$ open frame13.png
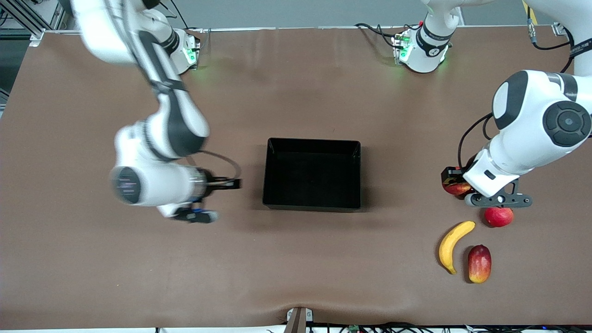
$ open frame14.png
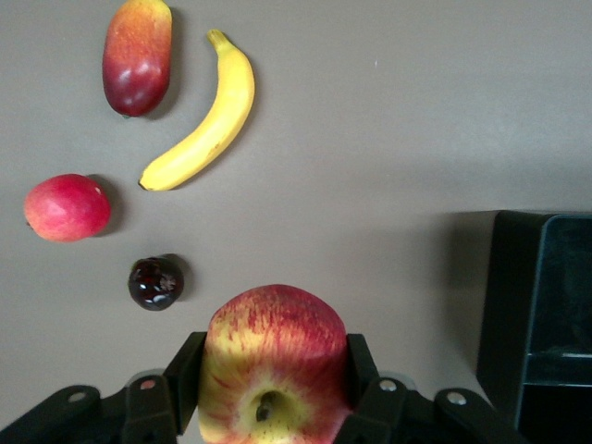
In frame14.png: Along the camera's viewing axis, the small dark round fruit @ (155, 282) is 40 cm out.
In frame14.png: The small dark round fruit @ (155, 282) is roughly 6 cm across.
